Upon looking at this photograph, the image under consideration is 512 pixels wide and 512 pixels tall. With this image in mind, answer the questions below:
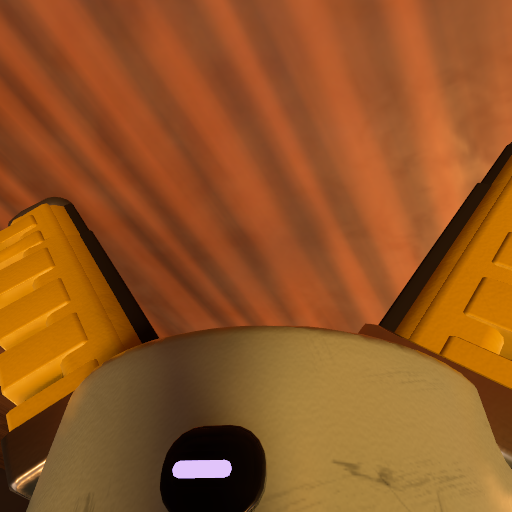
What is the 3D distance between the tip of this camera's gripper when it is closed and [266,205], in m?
0.169

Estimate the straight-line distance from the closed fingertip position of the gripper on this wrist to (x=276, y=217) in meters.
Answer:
0.174

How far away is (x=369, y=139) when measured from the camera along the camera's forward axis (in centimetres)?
24.0

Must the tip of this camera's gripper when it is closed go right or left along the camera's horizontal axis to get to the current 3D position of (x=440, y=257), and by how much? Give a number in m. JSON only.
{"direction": "right", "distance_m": 0.028}

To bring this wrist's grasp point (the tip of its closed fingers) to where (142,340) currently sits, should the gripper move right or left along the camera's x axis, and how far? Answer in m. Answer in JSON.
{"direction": "left", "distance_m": 0.027}

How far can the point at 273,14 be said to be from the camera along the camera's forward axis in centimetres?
20.3

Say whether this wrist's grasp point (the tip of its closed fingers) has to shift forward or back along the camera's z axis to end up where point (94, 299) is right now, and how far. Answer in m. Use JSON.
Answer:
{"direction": "back", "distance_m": 0.036}

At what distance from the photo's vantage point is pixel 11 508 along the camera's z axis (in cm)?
358.8

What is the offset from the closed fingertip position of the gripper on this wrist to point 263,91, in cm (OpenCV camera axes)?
(-0.2, -8.0, 11.3)

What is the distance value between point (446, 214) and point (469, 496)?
0.841ft

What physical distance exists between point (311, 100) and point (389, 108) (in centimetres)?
4.3

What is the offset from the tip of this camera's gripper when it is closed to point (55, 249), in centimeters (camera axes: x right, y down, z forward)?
(-5.4, 1.1, -2.2)

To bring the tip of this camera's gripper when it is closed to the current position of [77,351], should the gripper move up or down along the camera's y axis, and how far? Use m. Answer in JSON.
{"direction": "down", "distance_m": 0.030}

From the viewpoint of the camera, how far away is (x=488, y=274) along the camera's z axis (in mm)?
68

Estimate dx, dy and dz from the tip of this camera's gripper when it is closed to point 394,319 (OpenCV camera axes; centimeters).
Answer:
(1.7, 2.3, -5.0)

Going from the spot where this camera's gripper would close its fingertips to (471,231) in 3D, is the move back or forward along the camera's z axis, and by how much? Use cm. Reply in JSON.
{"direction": "back", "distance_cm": 4.1}

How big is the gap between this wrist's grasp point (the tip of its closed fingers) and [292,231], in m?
0.181

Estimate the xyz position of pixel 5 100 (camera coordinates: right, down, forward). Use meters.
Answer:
(-0.160, -0.099, 0.260)

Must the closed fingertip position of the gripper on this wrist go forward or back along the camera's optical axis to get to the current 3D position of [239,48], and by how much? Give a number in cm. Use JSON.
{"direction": "forward", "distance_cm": 9.9}
